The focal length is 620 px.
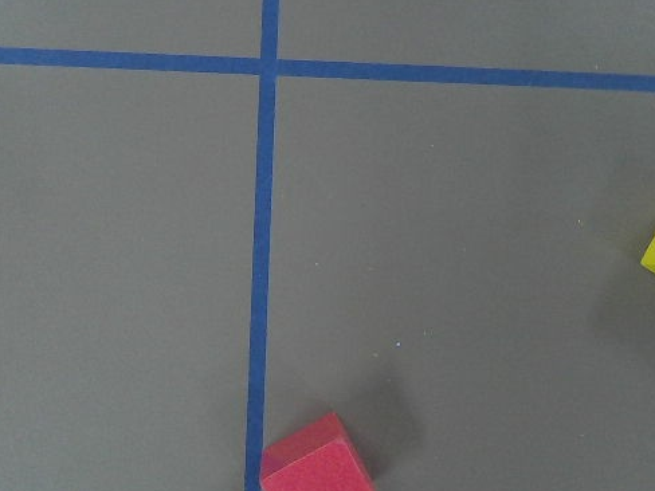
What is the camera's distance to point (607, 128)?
38.7cm

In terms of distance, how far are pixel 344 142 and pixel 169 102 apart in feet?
0.35

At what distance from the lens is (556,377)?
1.267ft

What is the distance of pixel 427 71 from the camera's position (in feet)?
1.24

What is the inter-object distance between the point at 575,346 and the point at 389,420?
0.12 metres

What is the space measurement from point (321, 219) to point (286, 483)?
149mm

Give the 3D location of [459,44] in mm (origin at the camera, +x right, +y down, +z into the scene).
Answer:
(80, -122, 380)

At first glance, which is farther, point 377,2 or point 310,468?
point 377,2

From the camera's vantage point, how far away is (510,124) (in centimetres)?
38.3

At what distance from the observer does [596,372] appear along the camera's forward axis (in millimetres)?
388

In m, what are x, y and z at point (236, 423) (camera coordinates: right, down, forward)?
(-0.054, 0.106, 0.372)

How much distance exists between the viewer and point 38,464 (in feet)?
1.19

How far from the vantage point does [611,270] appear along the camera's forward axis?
38.8cm

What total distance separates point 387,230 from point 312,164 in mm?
60

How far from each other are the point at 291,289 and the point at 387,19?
17.3cm

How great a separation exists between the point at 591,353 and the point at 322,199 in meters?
0.19

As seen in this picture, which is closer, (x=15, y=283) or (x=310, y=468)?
(x=310, y=468)

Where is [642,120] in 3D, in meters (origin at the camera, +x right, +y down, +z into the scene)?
(0.191, -0.077, 0.389)

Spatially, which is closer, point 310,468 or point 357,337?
point 310,468

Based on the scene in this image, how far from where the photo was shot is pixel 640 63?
15.28 inches

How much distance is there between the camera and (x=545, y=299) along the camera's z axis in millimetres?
385
